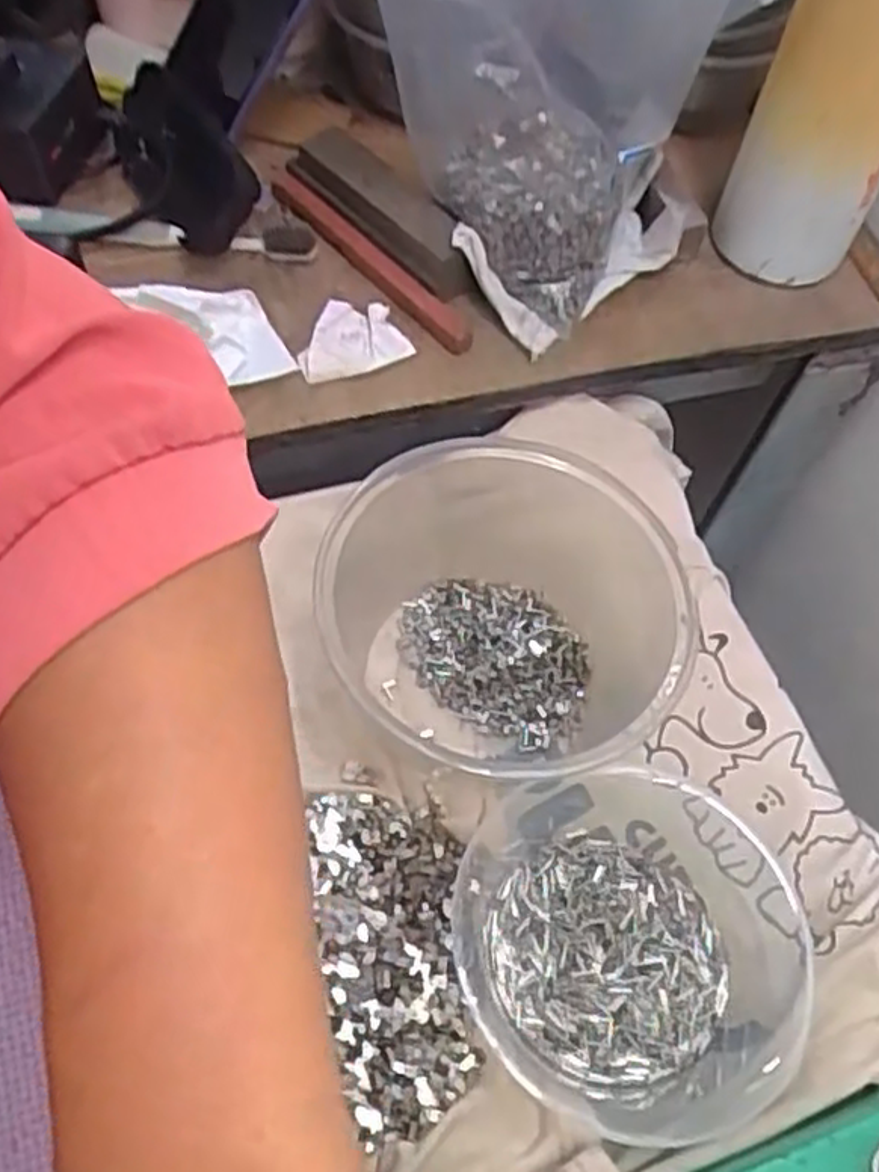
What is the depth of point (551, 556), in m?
0.37
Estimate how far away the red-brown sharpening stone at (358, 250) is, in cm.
48.7
